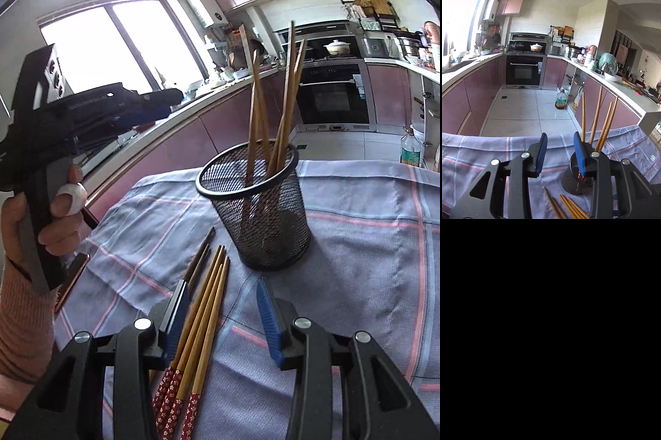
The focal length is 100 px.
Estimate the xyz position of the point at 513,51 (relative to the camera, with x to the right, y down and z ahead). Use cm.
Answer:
(-79.2, -116.0, 178.3)

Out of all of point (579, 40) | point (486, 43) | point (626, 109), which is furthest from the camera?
point (579, 40)

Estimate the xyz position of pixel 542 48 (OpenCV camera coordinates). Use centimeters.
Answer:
(-22.7, -139.6, 209.8)

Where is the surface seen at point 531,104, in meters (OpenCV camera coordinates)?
(-0.342, -0.086, 1.786)

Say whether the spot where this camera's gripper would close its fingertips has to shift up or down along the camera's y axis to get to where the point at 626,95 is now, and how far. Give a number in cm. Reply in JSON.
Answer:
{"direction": "up", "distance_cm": 13.6}

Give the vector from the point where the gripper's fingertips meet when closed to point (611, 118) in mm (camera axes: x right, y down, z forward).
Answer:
(109, -14, 53)

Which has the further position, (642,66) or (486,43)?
(642,66)

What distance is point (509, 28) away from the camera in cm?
176.8

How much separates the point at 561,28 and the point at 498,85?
197.9cm

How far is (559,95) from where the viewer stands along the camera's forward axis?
1.689 m

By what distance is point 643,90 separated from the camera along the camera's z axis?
4.836ft

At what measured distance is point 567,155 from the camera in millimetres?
281

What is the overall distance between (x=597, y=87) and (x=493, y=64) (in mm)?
1566

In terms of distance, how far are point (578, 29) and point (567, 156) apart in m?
2.638

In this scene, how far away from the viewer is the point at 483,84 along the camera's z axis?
42.82 inches

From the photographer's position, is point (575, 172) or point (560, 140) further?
point (560, 140)

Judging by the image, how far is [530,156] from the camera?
0.079m

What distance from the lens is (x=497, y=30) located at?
167.3 centimetres

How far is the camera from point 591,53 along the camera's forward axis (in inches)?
54.74

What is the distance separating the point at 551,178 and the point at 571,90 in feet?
5.243

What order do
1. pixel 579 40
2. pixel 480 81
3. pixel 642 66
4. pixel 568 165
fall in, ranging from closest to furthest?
1. pixel 568 165
2. pixel 480 81
3. pixel 579 40
4. pixel 642 66

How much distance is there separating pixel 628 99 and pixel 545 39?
2288mm

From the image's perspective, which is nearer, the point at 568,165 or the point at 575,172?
the point at 575,172

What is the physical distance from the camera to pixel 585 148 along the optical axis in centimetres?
8.7

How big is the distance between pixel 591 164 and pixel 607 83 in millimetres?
904

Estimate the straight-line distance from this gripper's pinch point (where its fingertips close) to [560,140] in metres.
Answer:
0.202

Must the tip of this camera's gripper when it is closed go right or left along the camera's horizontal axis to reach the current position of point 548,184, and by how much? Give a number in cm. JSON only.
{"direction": "left", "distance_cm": 2.3}
